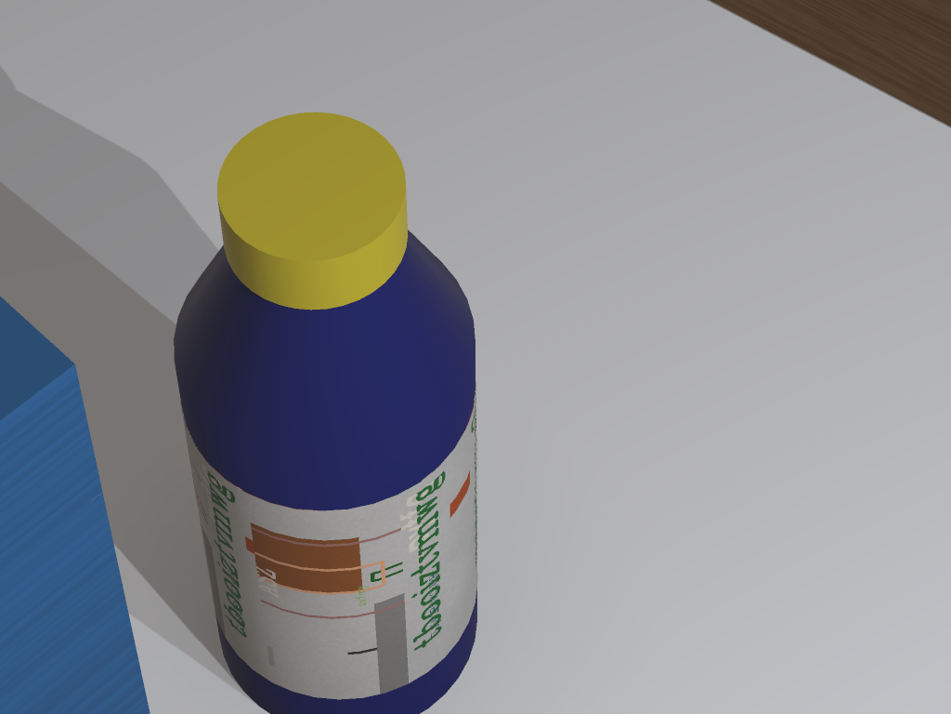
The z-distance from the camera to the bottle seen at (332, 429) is 46.1 centimetres.
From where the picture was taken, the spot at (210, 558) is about 51.9 centimetres away.
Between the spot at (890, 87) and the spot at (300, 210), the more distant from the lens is the spot at (890, 87).
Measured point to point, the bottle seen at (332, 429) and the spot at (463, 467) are 4.0 centimetres apart.
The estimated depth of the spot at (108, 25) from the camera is 64.9 centimetres.
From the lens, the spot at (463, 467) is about 49.3 centimetres away.
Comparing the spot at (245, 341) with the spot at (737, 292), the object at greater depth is the spot at (737, 292).
